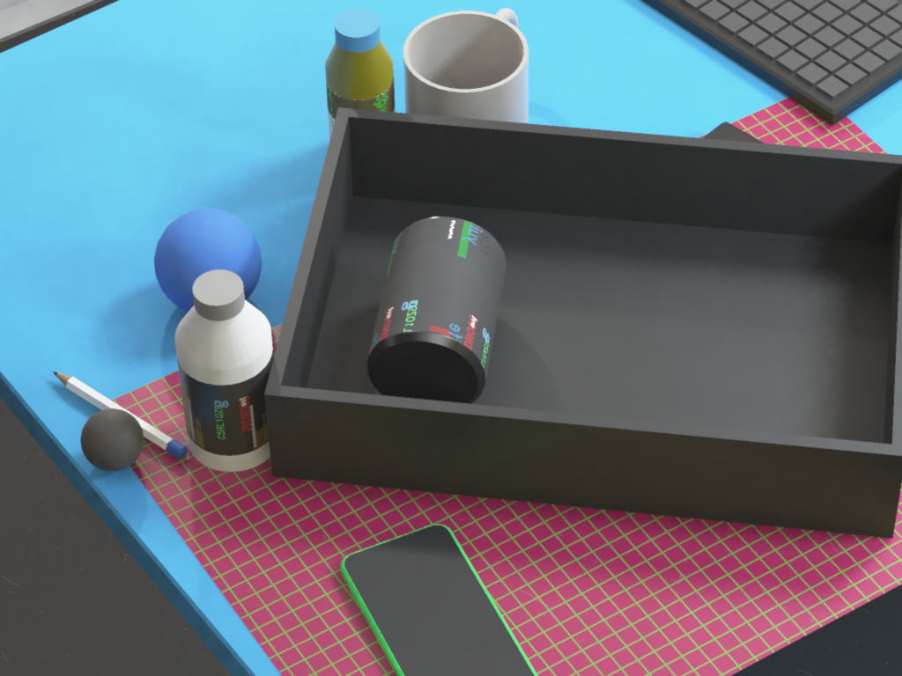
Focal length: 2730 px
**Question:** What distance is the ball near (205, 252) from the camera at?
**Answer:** Around 1.73 m.

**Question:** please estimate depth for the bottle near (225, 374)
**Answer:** Around 1.62 m.

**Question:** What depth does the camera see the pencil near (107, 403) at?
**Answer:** Around 1.72 m.

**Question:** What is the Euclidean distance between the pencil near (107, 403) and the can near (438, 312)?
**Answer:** Around 0.22 m.

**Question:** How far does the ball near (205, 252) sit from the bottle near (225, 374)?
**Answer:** Around 0.13 m.

